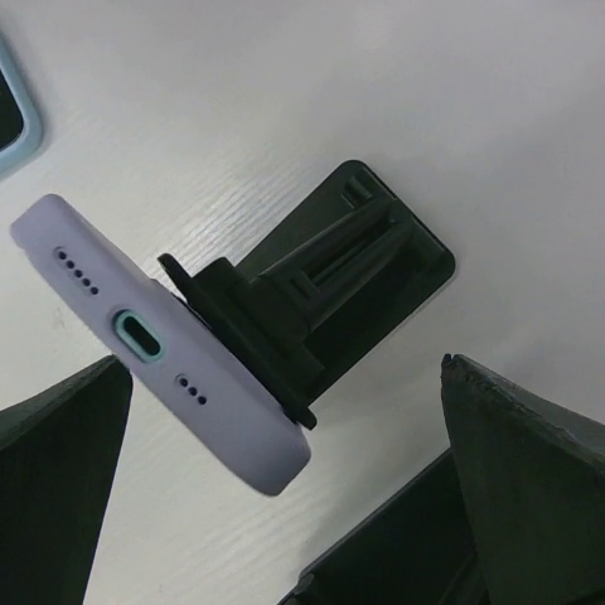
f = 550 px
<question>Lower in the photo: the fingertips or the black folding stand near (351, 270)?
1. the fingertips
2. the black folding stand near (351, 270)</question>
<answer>1</answer>
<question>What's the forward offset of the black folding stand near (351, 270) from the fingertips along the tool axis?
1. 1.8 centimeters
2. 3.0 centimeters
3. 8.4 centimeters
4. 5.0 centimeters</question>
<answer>4</answer>
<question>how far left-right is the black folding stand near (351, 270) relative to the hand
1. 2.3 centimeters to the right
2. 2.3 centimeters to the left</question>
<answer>1</answer>
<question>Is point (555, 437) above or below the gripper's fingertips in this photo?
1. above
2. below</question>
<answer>2</answer>
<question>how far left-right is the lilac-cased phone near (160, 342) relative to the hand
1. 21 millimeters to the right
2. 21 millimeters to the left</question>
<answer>2</answer>
